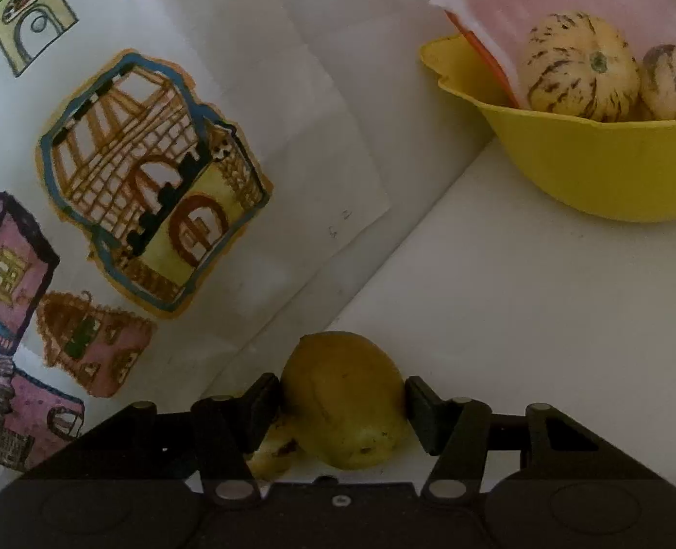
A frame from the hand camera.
| the spot at (267, 139) camera distance | 6.1 inches |
| distance from camera to the spot at (623, 321) | 5.2 inches |
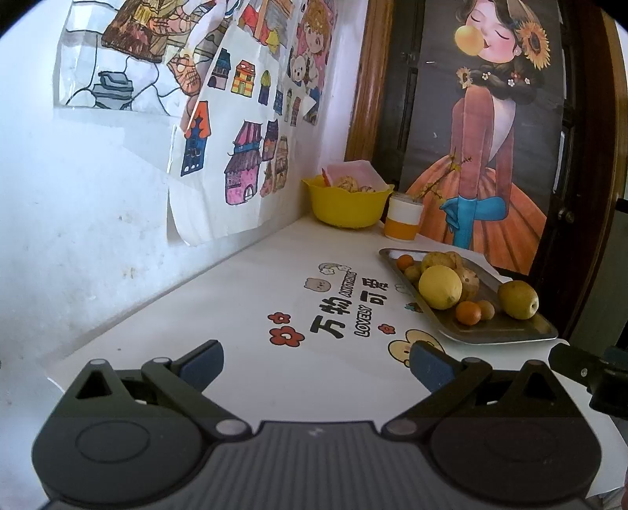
| the spot at (334, 271) camera distance | 16.3 inches |
| distance from camera to the spot at (127, 161) | 7.2 inches |
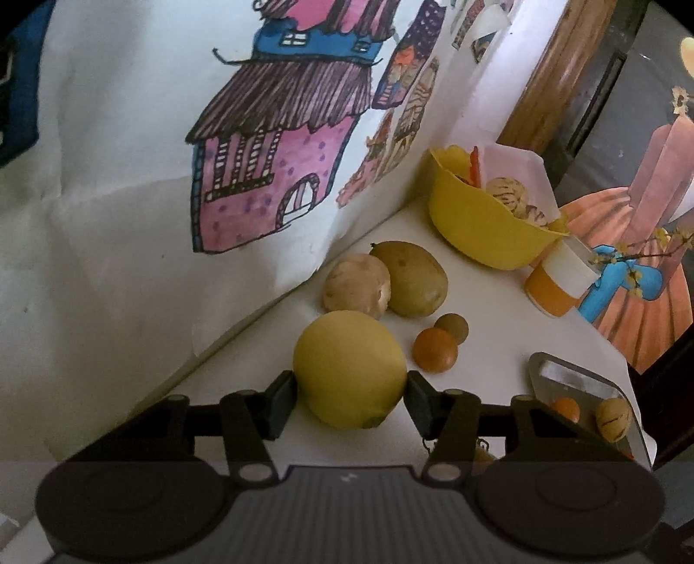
| the spot at (504, 371) camera distance | 10.1 inches |
| distance from camera to the spot at (346, 60) | 3.4 inches |
